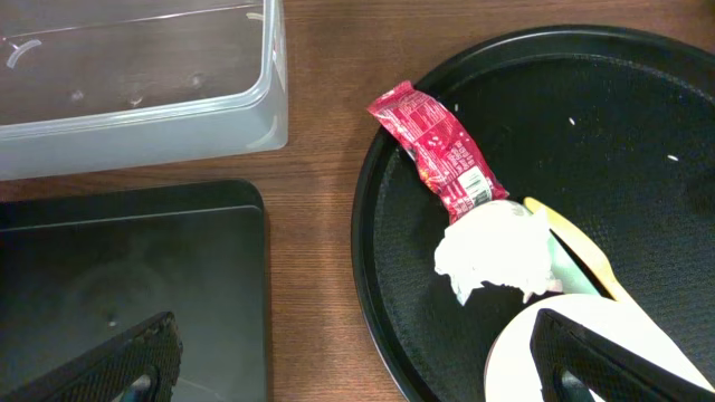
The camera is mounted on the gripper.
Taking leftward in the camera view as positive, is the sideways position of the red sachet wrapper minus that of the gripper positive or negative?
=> negative
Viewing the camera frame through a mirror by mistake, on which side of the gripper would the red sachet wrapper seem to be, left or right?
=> left
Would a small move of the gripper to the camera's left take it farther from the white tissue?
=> yes
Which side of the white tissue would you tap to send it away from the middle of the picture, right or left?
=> left
